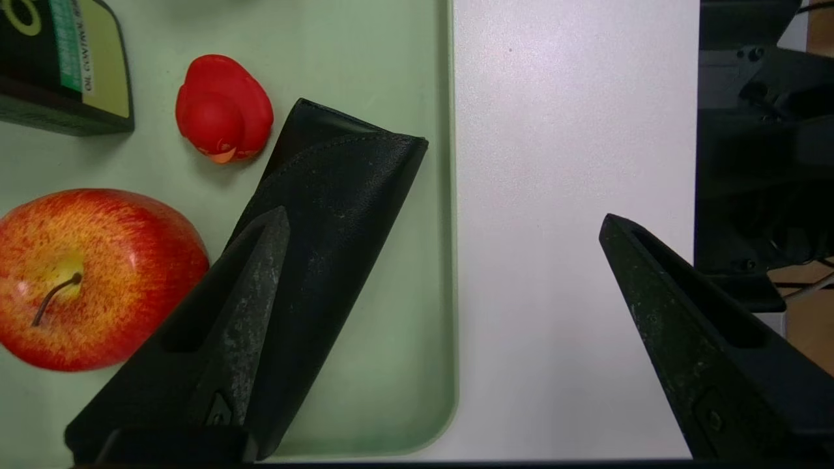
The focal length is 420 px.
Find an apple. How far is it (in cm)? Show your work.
Location: (90, 277)
Edge pixels: (104, 189), (104, 367)
Apparent size = 367 - 189 = 178 px
True size ≈ 7.3 cm
Depth = focal length * true size / apparent size = 420 * 7.3 / 178 = 17.2 cm
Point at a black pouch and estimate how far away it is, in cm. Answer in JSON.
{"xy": [339, 215], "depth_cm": 19.1}
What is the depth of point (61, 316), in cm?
16.2
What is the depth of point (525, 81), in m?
0.23
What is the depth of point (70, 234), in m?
0.16
